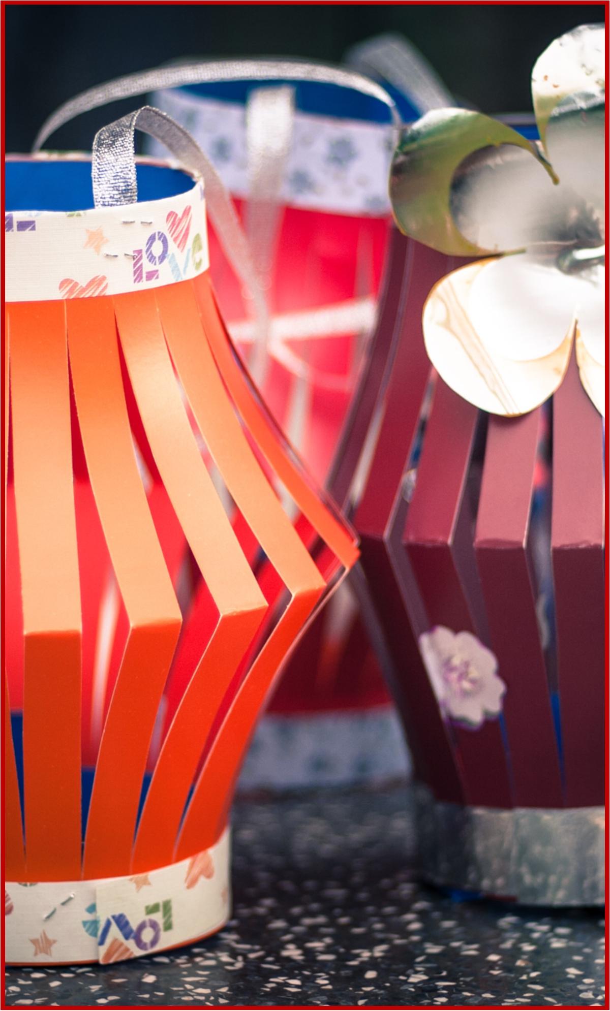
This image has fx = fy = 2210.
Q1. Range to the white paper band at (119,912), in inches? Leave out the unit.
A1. 17.0

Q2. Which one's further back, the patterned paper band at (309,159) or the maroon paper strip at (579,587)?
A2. patterned paper band

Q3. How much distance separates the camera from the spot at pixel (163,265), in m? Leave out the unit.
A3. 0.431

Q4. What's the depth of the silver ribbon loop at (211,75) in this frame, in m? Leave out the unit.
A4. 0.474

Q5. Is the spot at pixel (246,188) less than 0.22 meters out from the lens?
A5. No

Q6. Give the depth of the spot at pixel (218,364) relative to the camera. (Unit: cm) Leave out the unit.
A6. 44.5

